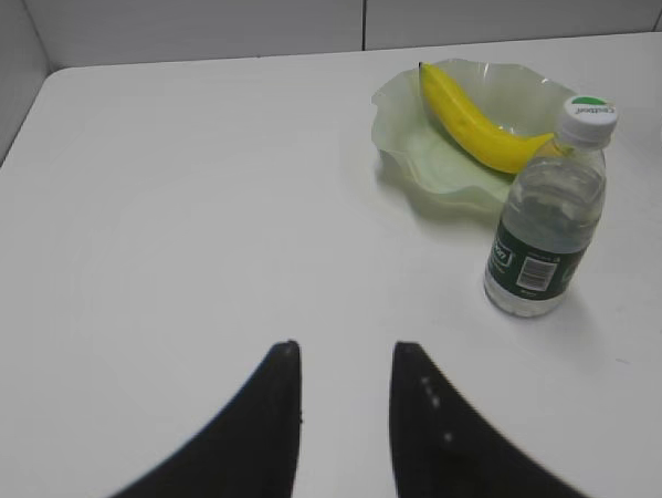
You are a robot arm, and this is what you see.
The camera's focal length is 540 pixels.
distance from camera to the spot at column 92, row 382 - 39 cm
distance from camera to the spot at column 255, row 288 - 44 cm
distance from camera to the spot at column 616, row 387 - 38 cm
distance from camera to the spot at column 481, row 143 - 52 cm
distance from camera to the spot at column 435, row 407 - 9 cm
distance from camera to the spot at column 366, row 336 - 41 cm
